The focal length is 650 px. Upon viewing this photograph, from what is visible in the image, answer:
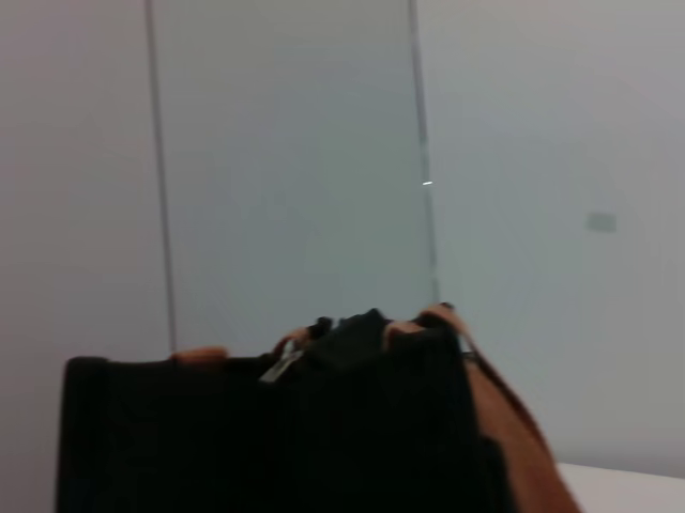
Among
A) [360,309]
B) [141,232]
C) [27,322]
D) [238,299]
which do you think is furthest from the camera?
[360,309]

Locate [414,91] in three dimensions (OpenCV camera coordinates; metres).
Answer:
(0.095, -0.202, 0.783)

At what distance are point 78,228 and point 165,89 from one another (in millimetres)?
133

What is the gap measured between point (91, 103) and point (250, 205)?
0.525ft

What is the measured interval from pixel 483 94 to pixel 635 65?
0.517ft

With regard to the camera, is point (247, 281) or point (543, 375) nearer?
point (247, 281)

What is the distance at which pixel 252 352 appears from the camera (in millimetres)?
561

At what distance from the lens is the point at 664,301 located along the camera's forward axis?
667mm

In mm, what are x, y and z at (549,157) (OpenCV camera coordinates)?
(234, -112, 717)

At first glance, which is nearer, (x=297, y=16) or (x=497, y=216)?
(x=297, y=16)

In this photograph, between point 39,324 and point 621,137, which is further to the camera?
point 621,137

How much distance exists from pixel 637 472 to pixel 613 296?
184mm

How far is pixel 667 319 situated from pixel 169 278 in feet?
1.618

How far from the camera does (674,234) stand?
2.167 feet

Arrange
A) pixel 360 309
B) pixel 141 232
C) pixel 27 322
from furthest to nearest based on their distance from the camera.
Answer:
pixel 360 309 → pixel 141 232 → pixel 27 322

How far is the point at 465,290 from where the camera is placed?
2.528 feet

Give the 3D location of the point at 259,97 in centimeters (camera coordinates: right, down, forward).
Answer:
(-6.7, -14.4, 58.1)

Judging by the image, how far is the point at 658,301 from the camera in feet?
2.195

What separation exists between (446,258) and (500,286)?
0.072 meters

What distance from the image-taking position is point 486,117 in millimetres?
750

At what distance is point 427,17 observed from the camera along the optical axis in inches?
30.74

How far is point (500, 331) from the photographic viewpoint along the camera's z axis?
29.60 inches

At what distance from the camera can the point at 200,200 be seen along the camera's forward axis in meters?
0.525
